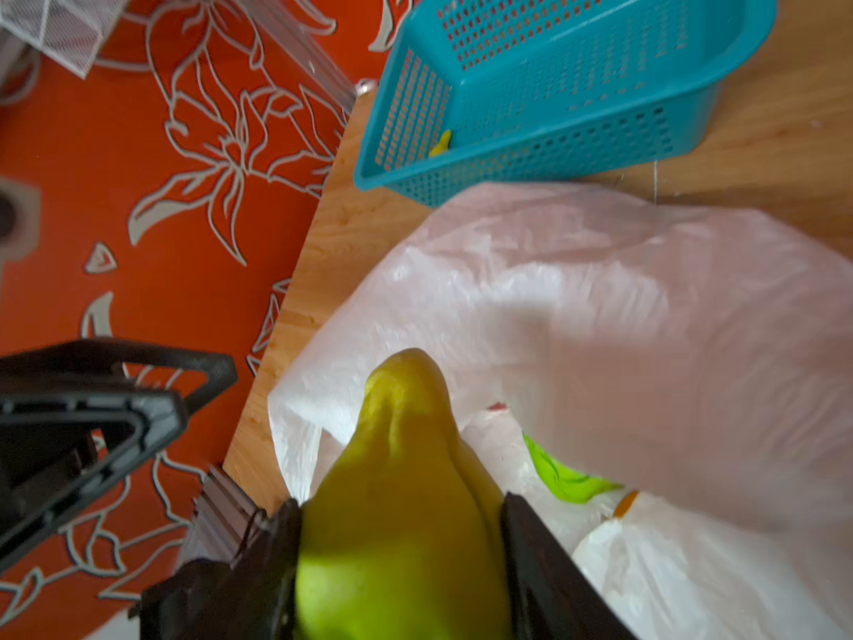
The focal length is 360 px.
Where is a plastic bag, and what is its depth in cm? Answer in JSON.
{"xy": [645, 341], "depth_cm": 15.2}
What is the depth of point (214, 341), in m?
0.621
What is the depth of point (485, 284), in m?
0.195
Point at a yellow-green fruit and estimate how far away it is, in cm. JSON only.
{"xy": [400, 574], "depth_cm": 7.4}
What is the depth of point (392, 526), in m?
0.079
